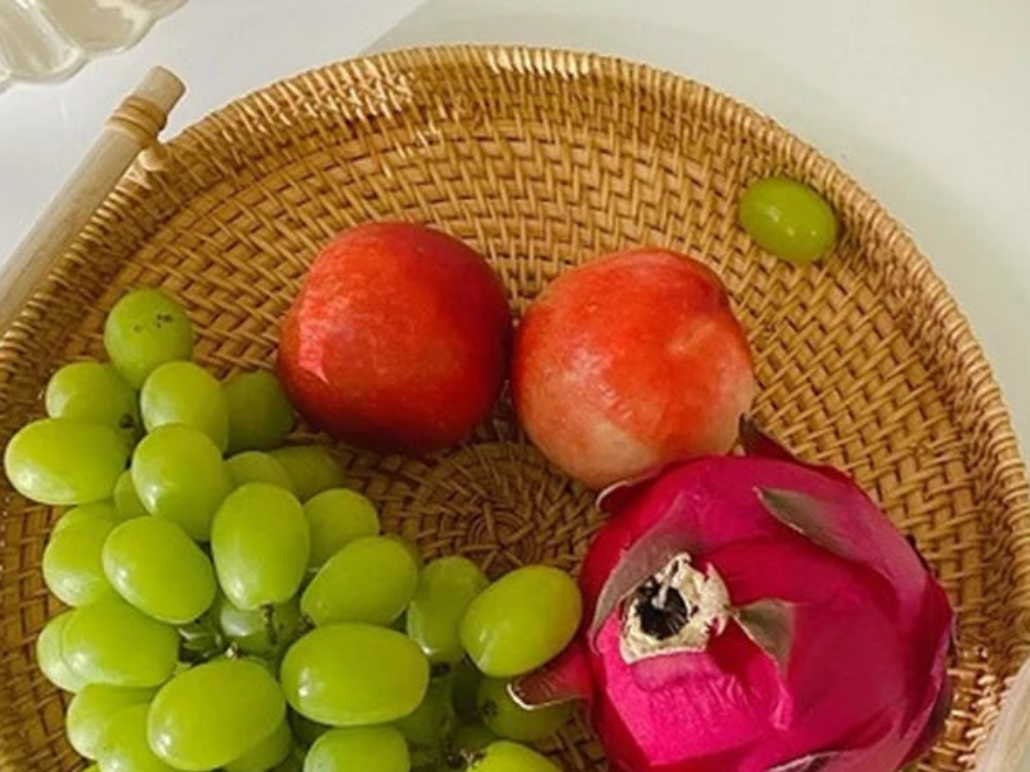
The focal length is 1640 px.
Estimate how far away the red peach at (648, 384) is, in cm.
60.8
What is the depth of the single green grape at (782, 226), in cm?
68.4
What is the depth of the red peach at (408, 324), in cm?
62.0
